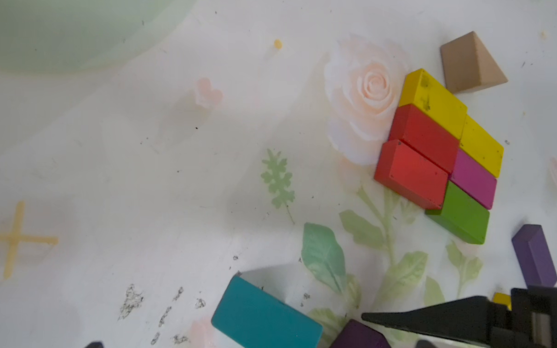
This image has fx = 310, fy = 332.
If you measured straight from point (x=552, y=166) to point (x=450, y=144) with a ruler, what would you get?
20 cm

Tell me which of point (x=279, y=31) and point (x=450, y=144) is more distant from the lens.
point (x=450, y=144)

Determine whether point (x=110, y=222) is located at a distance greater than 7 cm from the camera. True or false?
true

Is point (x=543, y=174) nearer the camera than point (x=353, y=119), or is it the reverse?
point (x=353, y=119)

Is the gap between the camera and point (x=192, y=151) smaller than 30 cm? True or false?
true

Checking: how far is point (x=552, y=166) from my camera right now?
37 cm

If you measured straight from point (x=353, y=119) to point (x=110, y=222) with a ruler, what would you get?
17 cm

